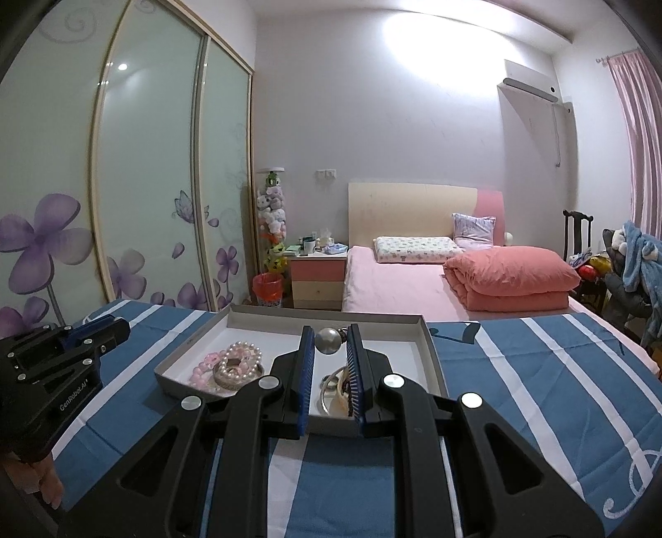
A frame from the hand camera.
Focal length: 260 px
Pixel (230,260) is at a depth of 1.87 m.
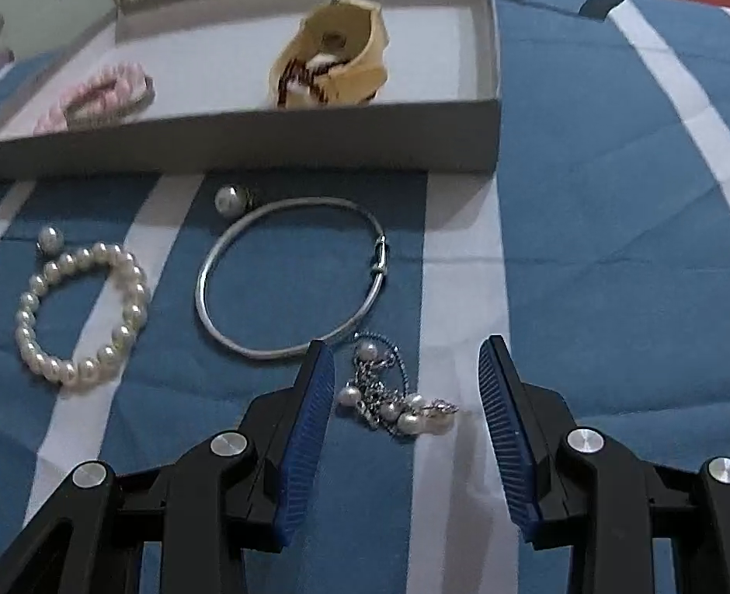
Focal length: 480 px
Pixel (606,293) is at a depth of 0.14 m.
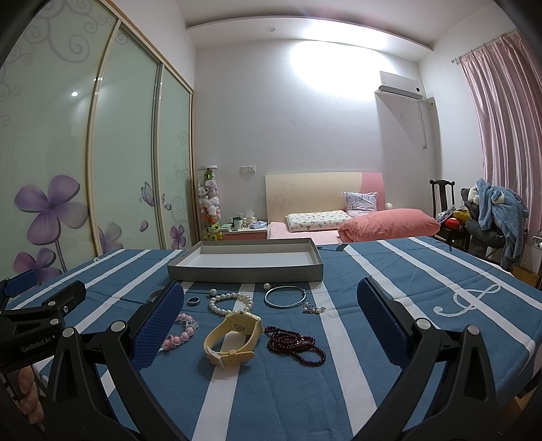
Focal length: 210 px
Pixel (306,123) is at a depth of 2.32 m.
